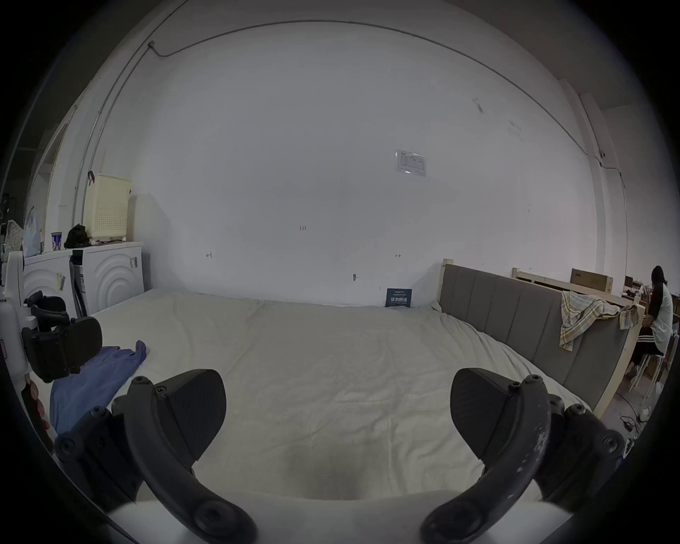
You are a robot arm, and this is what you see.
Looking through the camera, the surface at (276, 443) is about 0.291 metres away.
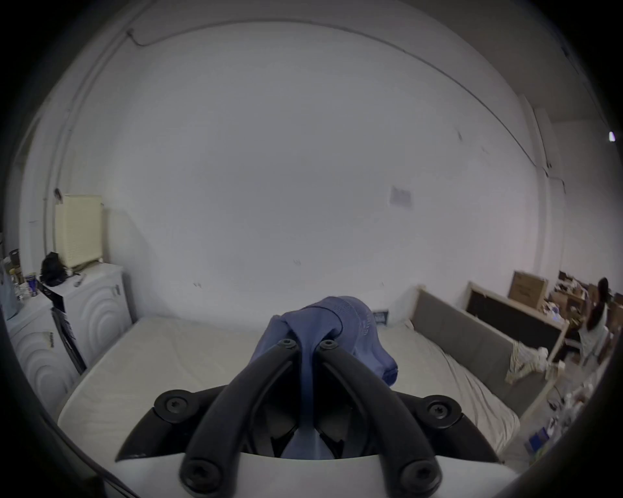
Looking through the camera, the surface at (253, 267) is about 1.077 metres away.
